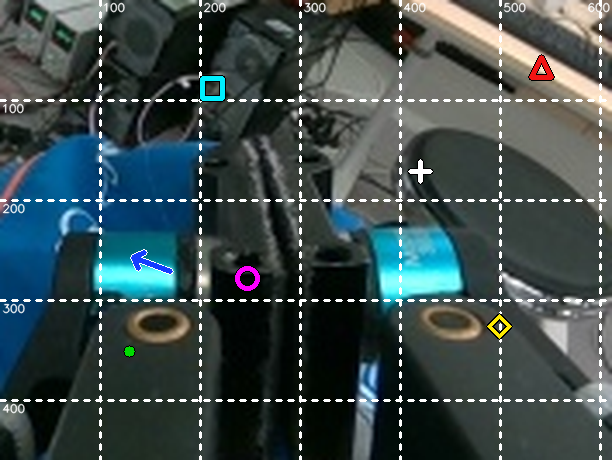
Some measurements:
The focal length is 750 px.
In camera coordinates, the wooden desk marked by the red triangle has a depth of 128 centimeters.
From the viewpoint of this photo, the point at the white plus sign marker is 99 centimeters away.
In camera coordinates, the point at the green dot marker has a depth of 7 centimeters.
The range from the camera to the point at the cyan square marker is 174 centimeters.
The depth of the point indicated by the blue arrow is 9 centimeters.
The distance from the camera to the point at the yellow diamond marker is 7 centimeters.
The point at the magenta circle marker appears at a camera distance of 9 centimeters.
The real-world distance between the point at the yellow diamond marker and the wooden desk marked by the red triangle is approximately 128 centimeters.
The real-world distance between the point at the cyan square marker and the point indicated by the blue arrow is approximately 170 centimeters.
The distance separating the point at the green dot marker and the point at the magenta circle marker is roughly 2 centimeters.
